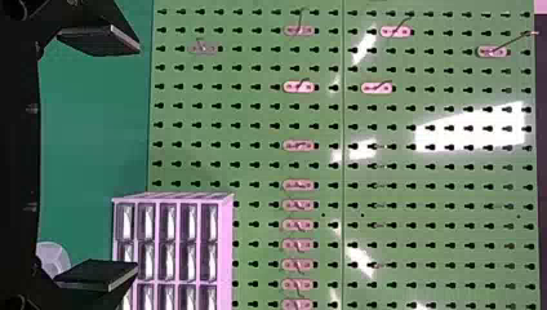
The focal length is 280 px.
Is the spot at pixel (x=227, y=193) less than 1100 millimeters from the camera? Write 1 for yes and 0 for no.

1

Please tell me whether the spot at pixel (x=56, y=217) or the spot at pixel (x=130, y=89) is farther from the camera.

spot at pixel (x=130, y=89)

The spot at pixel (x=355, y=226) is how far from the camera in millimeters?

711

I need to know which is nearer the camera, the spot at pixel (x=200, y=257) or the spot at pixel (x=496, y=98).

spot at pixel (x=200, y=257)

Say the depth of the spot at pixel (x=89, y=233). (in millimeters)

487

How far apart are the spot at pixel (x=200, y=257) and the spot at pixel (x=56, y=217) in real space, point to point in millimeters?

250

